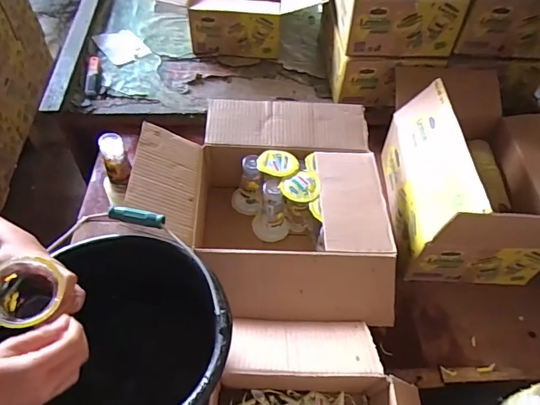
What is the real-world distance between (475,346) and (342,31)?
28.13 inches

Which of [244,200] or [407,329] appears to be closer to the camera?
[407,329]

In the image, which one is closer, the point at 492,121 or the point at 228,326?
the point at 228,326

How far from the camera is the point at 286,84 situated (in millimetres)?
1078

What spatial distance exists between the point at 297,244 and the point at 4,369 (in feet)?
1.902

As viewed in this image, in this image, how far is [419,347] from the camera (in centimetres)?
75.1

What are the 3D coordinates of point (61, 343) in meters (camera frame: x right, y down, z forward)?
(-0.190, 0.128, 0.383)

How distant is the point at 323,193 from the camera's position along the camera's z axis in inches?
29.85

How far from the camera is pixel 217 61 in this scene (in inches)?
44.20

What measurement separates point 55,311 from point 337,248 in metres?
0.428

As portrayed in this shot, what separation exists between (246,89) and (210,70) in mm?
127

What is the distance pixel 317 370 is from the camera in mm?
589

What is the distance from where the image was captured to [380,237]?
0.713 m

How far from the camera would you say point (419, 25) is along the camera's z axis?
879mm

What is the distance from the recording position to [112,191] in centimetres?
85.1

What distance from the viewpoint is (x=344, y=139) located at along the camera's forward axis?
0.852 metres

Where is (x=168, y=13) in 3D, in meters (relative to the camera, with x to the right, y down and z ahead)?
(-0.301, -0.561, 1.245)

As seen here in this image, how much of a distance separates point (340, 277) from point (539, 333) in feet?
1.273

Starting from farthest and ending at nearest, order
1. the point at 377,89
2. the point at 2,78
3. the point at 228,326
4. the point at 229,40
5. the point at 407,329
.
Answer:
the point at 2,78, the point at 229,40, the point at 377,89, the point at 407,329, the point at 228,326

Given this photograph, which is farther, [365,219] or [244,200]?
[244,200]

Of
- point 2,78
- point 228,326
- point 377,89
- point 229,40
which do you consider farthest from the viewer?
point 2,78

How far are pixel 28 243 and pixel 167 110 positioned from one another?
0.563 meters

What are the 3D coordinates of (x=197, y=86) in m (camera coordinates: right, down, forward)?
(-0.184, -0.292, 1.059)
